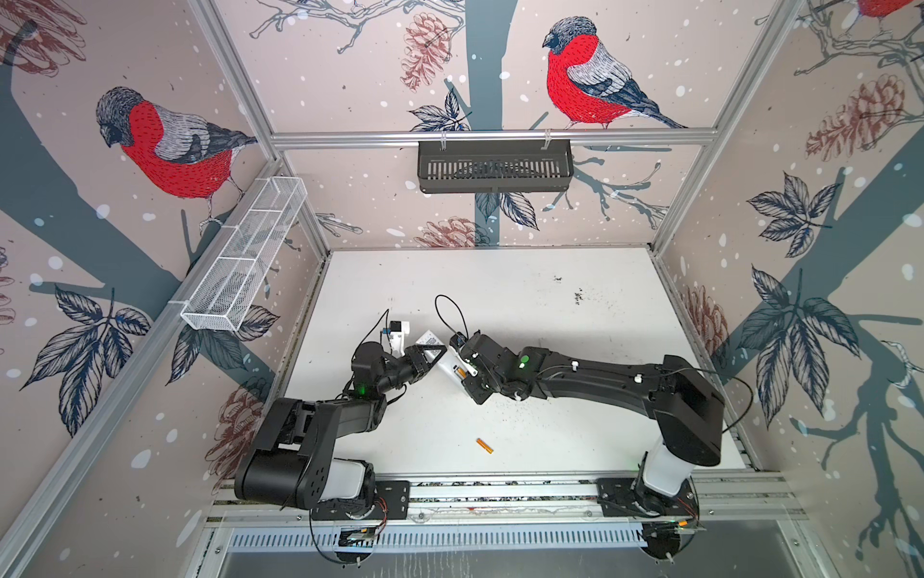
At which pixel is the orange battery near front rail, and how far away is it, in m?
(479, 440), 0.828 m
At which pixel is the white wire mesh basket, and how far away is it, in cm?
(226, 293), 73.3 cm
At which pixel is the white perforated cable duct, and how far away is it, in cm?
(584, 538), 70.3 cm
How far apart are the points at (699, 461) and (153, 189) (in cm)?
99.9
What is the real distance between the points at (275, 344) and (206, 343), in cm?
26.6
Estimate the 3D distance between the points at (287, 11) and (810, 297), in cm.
123.9
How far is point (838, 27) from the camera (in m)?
0.636
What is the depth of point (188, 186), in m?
0.722
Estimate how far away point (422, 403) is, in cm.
89.5
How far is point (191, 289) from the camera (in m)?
0.673
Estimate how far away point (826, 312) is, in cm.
65.2
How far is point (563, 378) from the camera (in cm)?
54.9
